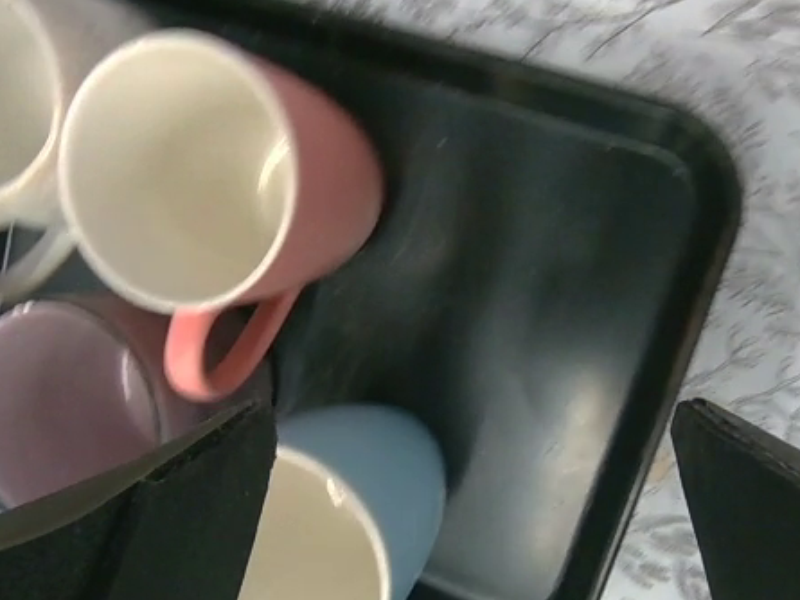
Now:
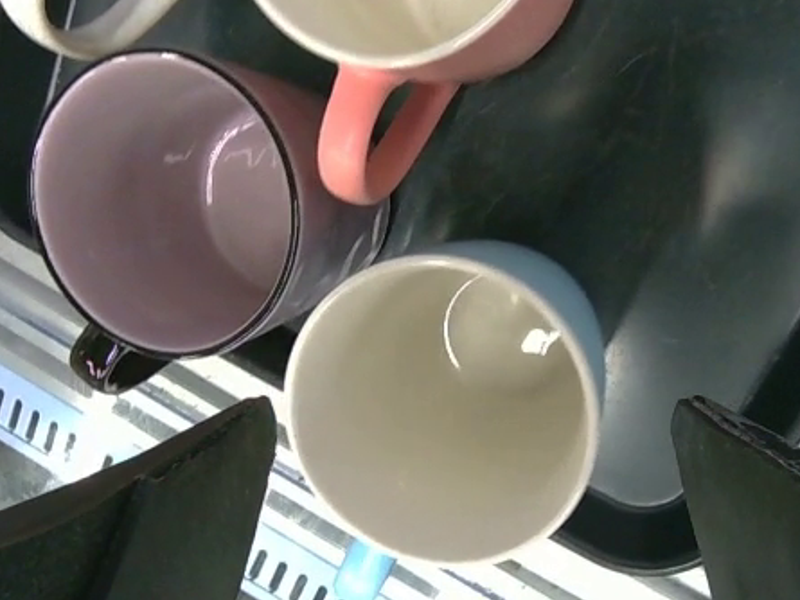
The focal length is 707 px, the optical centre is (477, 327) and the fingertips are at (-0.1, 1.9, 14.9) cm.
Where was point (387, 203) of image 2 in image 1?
[265, 379]
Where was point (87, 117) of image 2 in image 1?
out of view
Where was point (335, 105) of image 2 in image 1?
[173, 334]
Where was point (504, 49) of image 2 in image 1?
[319, 254]
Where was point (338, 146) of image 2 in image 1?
[179, 364]
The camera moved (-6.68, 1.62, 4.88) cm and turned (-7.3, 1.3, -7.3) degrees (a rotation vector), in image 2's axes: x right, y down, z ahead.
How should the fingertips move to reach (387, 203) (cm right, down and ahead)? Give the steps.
In image 1: (265, 379)
Lens distortion: small
Corrected for the turn = (265, 379) rotated by (7.3, -1.3, 7.3) degrees = (248, 260)
Disparity in x = 248 - 387 = -139 px
Pixels from centre = 248 - 477 = -229 px
Depth = (focal length * move right - pixels from centre * move ahead) / disparity = (707 * (-6.68) - (-229) * 4.88) / (-139) = (-4722.76 - (-1117.52)) / (-139) = -3605.24 / (-139) = 25.9 cm
Right of the camera = (x - centre x) * depth / focal length = (387 - 477) * 25.9 / 707 = -3.3 cm
Down from the camera = (y - centre y) * depth / focal length = (203 - 327) * 25.9 / 707 = -4.5 cm
From the fingertips = (right, down, depth) - fingertips = (-3.3, -4.5, 25.9) - (-0.1, 1.9, 14.9) = (-3.2, -6.4, 11.0) cm
Between the fingers? no
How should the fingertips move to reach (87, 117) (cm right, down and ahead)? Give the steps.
In image 1: out of view, so can't triangulate
Depth ≈ 20.8 cm
Right of the camera ≈ -11.6 cm
Down from the camera ≈ -6.3 cm
From the fingertips = (right, down, depth) - fingertips = (-11.6, -6.3, 20.8) - (-0.1, 1.9, 14.9) = (-11.5, -8.2, 5.9) cm
Between the fingers? no
